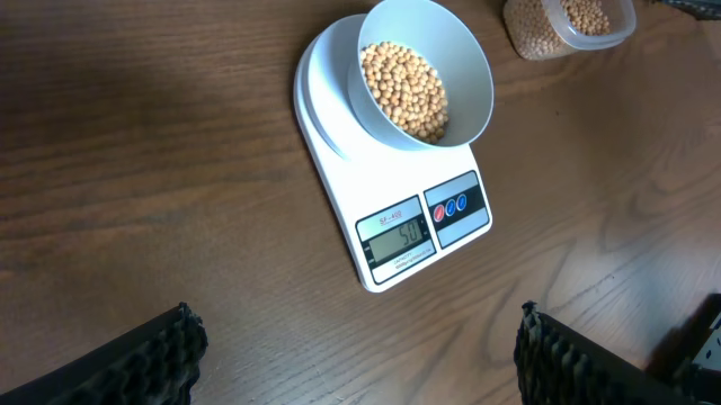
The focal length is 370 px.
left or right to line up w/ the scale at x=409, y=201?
Right, as far as I can tell.
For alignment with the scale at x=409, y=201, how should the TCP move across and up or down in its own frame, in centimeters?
It's 4.0 cm right and 6.7 cm down in the gripper's frame.
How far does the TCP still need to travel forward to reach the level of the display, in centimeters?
Approx. 19.7 cm.
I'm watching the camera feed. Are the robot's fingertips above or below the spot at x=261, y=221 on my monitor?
The robot's fingertips appear below the spot at x=261, y=221 in the picture.
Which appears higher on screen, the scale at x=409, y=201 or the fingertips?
The scale at x=409, y=201 is higher in the picture.
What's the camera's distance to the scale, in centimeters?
Approximately 31.7 cm.
